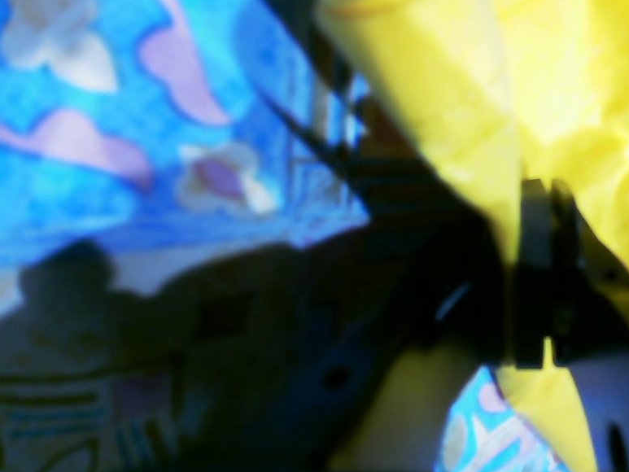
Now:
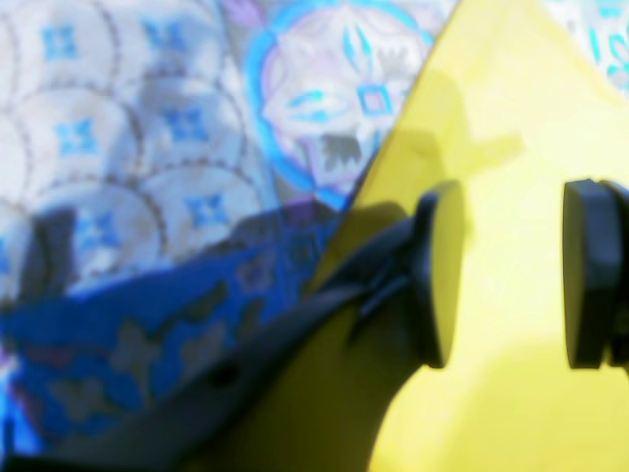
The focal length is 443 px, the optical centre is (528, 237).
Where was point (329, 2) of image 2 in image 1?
out of view
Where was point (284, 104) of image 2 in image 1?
out of view
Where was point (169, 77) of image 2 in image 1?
out of view
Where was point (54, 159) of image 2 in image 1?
out of view
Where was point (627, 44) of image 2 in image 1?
out of view
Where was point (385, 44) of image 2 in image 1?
out of view
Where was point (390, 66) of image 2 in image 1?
out of view
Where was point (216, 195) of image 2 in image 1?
out of view
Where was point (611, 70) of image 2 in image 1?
out of view
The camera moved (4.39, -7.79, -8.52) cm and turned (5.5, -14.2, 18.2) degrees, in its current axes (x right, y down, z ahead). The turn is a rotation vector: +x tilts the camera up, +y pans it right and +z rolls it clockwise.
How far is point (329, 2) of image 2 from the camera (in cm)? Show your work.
In image 1: out of view, so can't triangulate
Depth by eye ≈ 18.0 cm
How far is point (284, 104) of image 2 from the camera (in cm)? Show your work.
In image 1: out of view, so can't triangulate
Depth by eye ≈ 16.9 cm
